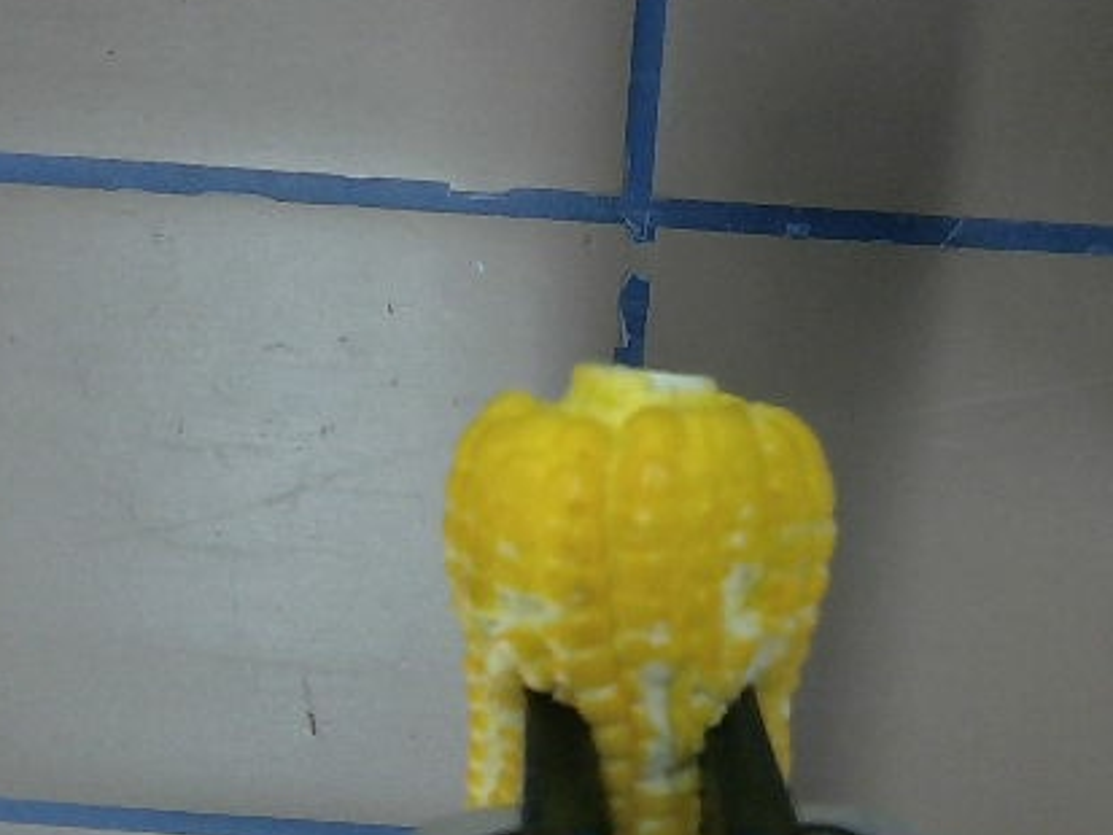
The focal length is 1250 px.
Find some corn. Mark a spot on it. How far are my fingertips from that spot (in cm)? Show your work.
Where the fingertips would meet: pixel (635, 757), depth ≈ 16.0 cm
Corn: pixel (642, 531), depth ≈ 13.5 cm
Forward = object depth − fingertip depth = 13.5 − 16.0 = -2.5 cm
Right of the fingertips ≈ -0.1 cm
Down from the fingertips ≈ -3.3 cm
Straight-line distance = √(forward² + right² + down²) = √((-2.5)² + (-0.1)² + (-3.3)²) = 4.1 cm
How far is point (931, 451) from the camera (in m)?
0.426
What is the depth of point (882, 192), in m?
0.407
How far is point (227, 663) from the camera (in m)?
0.448
